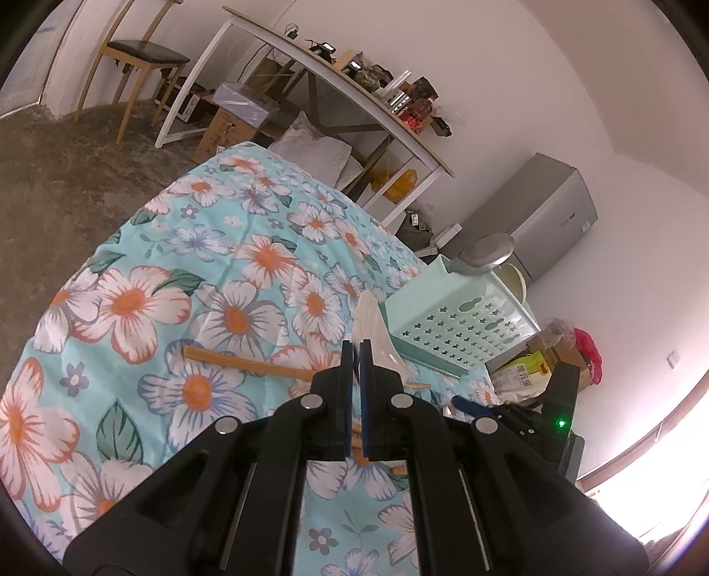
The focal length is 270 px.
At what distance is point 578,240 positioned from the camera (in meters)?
1.771

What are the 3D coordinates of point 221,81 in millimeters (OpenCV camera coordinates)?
(-1075, -1598, 1529)

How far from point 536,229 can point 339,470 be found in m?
2.209

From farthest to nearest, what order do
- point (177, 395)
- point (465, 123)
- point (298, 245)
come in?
point (465, 123), point (298, 245), point (177, 395)

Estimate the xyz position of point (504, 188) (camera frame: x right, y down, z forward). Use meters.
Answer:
(1.342, -0.849, 2.101)

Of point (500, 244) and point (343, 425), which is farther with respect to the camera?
point (500, 244)

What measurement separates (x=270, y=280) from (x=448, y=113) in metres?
2.299

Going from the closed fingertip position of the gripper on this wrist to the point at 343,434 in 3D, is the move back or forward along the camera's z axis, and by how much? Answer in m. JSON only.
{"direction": "back", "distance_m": 0.063}

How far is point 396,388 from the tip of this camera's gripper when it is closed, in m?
0.045

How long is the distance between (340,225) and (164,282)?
0.841ft

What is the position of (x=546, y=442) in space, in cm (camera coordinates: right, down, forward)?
(15.2, 12.9, 15.0)

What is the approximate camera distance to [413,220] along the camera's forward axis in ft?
6.834

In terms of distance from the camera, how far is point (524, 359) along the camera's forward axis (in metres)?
1.425

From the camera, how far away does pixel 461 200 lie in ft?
7.426

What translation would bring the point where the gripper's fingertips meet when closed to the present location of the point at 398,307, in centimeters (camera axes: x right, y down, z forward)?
(4.4, -0.8, 15.2)

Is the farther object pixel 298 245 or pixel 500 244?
pixel 298 245

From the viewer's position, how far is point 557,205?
1627 mm

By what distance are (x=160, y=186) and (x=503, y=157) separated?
2.524 metres

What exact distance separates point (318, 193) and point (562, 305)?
7.421 feet

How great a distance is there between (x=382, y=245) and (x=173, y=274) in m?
0.328

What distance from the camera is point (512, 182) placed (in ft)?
6.722

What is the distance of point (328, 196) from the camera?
15.29 inches

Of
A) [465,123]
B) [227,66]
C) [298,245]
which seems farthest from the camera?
[465,123]

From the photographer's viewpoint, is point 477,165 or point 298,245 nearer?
point 298,245

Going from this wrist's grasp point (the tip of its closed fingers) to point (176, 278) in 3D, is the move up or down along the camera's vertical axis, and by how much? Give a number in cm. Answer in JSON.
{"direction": "up", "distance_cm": 3.7}

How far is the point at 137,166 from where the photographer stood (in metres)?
0.767

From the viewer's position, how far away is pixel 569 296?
5.748 ft
